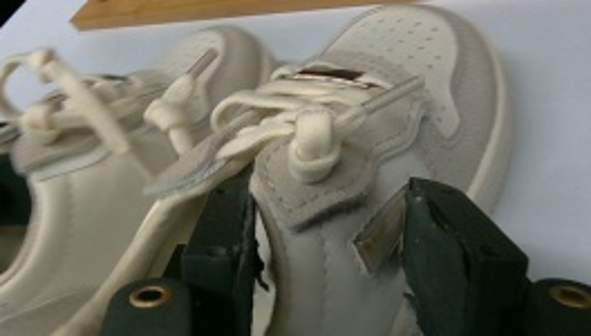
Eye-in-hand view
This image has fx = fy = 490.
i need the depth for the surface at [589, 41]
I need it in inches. Approx. 6.6 in
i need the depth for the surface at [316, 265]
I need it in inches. Approx. 3.6 in
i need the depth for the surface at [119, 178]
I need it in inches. Approx. 5.1 in
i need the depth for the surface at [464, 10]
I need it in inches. Approx. 8.1 in
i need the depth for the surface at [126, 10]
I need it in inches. Approx. 13.2 in
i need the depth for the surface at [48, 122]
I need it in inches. Approx. 5.0 in
